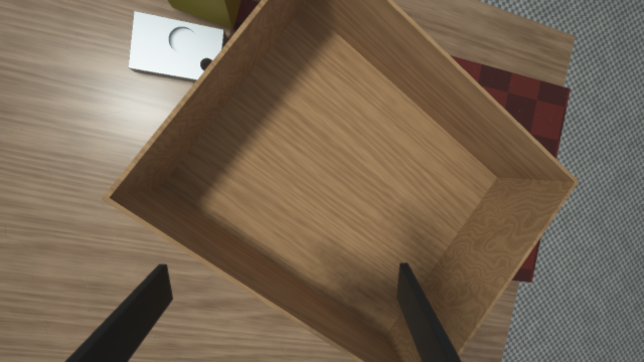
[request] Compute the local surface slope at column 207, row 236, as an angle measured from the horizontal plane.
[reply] 90°
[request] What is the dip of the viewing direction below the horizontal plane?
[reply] 79°
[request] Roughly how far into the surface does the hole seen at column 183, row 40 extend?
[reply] 0.5cm
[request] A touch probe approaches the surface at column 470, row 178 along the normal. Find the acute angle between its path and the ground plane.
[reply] 90°
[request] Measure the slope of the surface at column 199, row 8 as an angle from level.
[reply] 90°
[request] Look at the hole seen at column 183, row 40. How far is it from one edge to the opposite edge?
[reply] 3.1cm
